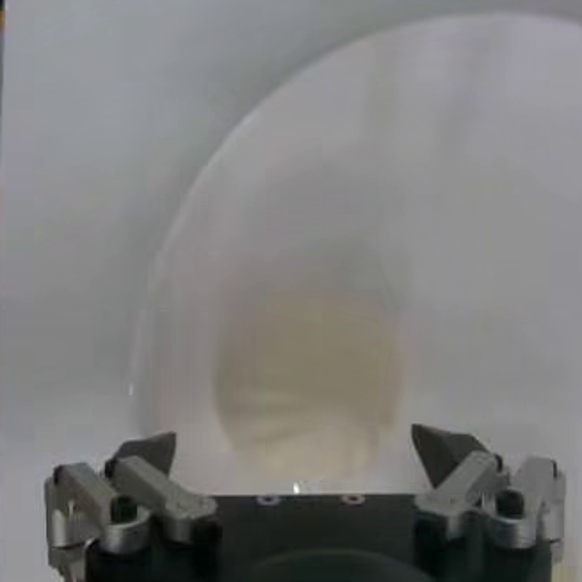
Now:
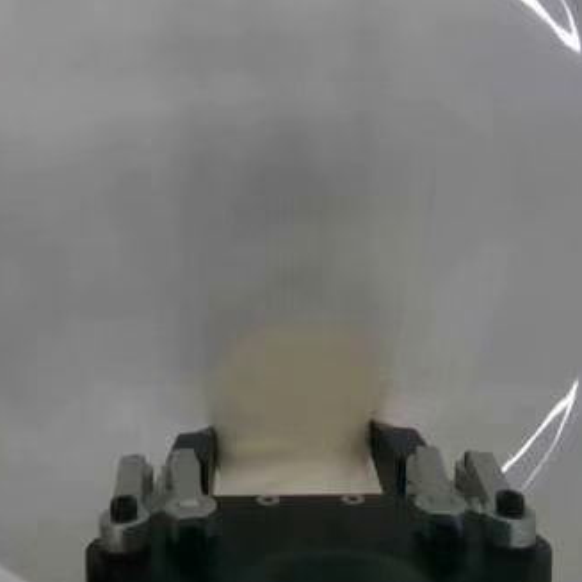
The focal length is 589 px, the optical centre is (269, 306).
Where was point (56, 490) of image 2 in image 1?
hidden
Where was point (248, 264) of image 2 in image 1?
[463, 414]
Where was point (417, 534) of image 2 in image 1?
on the gripper
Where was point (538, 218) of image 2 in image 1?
out of view
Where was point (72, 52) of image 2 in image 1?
[354, 218]
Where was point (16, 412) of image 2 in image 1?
hidden
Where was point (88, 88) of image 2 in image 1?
[361, 248]
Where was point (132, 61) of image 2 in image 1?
[401, 230]
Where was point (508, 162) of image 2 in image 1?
out of view
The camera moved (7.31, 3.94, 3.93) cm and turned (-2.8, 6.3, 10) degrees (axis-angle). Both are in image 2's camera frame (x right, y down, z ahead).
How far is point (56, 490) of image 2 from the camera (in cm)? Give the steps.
Same point in image 1: hidden, so can't triangulate
Estimated depth ≈ 22.5 cm
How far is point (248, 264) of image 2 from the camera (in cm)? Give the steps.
Same point in image 1: (463, 414)
Lens distortion: small
With the camera's turn undone = (463, 414) rotated by (2.8, -6.3, -10) degrees = (405, 353)
Shift in x = 405 - 248 = 157 px
Pixels from centre = 405 - 269 = 136 px
Depth = (focal length * move right - pixels from centre * move ahead) / shift = (589 * 7.31 - 136 * 3.93) / 157 = (4305.59 - 534.48) / 157 = 3771.11 / 157 = 24.0 cm
